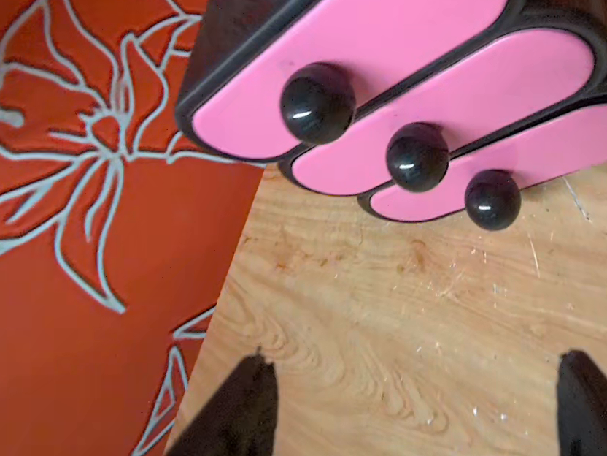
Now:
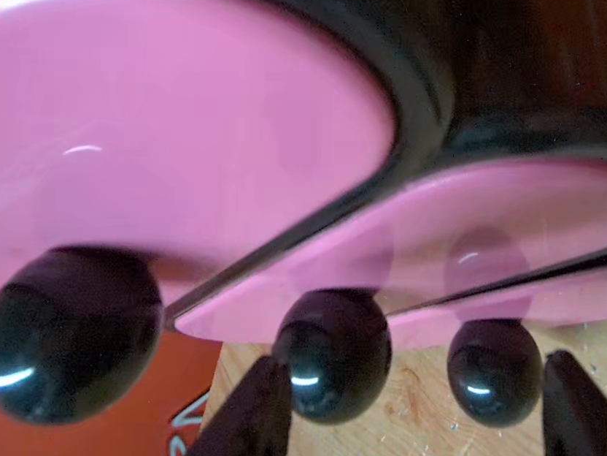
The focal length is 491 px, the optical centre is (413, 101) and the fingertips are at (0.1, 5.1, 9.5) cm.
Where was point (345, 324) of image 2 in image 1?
[429, 141]
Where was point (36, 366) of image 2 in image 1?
[311, 110]
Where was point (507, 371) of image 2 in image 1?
[500, 197]
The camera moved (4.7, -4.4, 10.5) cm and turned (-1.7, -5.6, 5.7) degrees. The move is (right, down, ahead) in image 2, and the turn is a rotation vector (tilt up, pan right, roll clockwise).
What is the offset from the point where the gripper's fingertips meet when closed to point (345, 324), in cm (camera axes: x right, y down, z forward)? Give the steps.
In image 1: (429, 141)
Lens distortion: small
Corrected for the turn = (429, 141) rotated by (1.7, 5.6, -5.7) degrees = (480, 122)
Parallax in y = 122 - 324 = -202 px
Pixels from centre = 122 - 101 = 21 px
Depth = (focal length * move down - pixels from centre * move ahead) / parallax = (491 * (-4.4) - 21 * 10.5) / (-202) = (-2160.4 - 220.5) / (-202) = -2380.9 / (-202) = 11.8 cm
Right of the camera ≈ -1.6 cm
Down from the camera ≈ 5.0 cm
Offset = (right, down, depth) - fingertips = (-1.6, 5.0, 11.8) - (0.1, 5.1, 9.5) = (-1.7, -0.1, 2.3) cm
Between the fingers? no
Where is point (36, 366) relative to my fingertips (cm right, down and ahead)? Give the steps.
In image 1: (311, 110)
Lens distortion: small
Corrected for the turn = (311, 110) rotated by (1.7, 5.6, -5.7) degrees = (361, 103)
Parallax in x = 361 - 36 = 325 px
Pixels from centre = 361 - 413 = -52 px
Depth = (focal length * move right - pixels from centre * move ahead) / parallax = (491 * 4.7 - (-52) * 10.5) / 325 = (2307.7 - (-546)) / 325 = 2853.7 / 325 = 8.8 cm
Right of the camera ≈ -6.8 cm
Down from the camera ≈ 4.4 cm
Offset = (right, down, depth) - fingertips = (-6.8, 4.4, 8.8) - (0.1, 5.1, 9.5) = (-6.9, -0.7, -0.7) cm
Between the fingers? no
